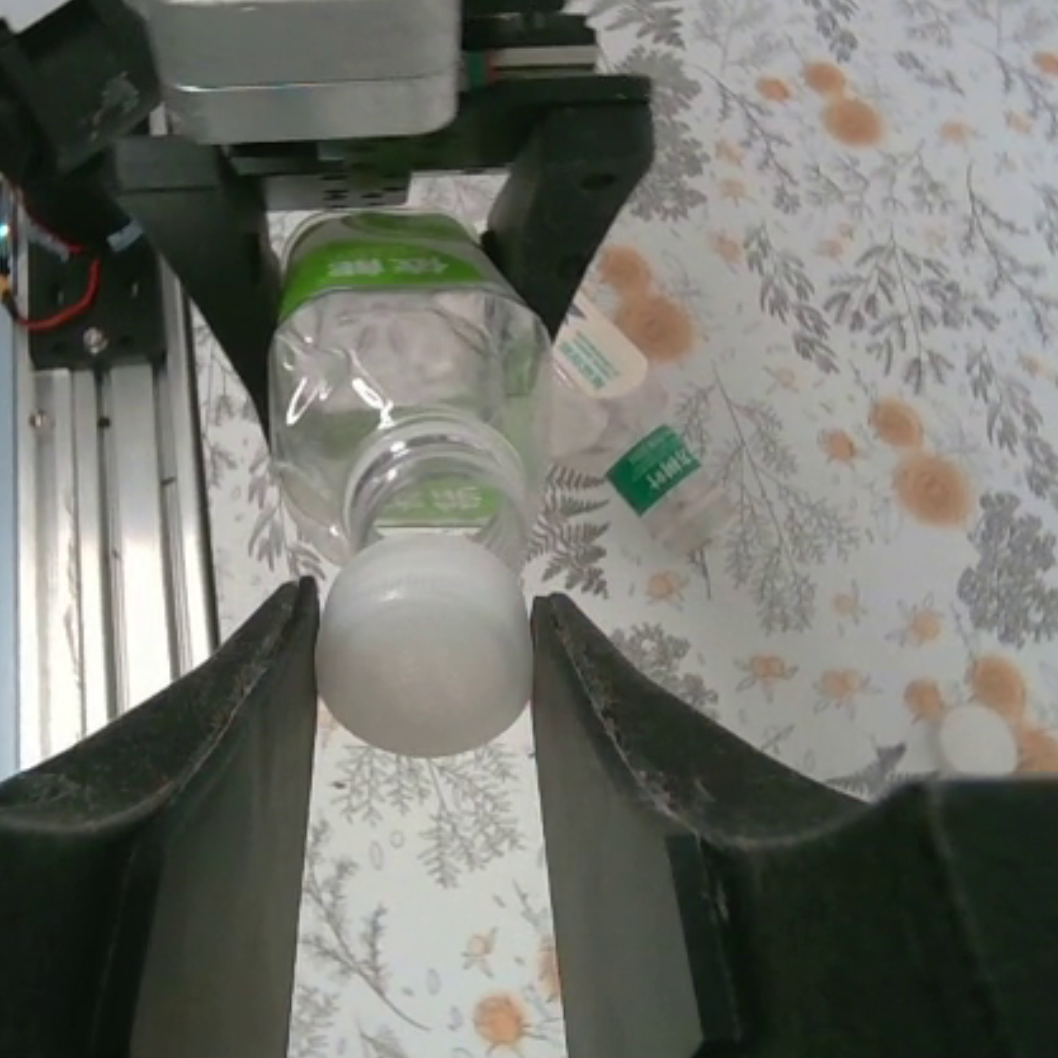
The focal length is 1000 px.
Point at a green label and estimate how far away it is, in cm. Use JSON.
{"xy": [655, 463], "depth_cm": 47.9}
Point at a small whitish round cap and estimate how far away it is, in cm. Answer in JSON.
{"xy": [973, 734], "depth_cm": 46.6}
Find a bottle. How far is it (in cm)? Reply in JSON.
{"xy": [409, 359], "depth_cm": 18.1}
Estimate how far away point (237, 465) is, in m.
0.513
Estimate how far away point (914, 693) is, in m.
0.484
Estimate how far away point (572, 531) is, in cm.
50.9
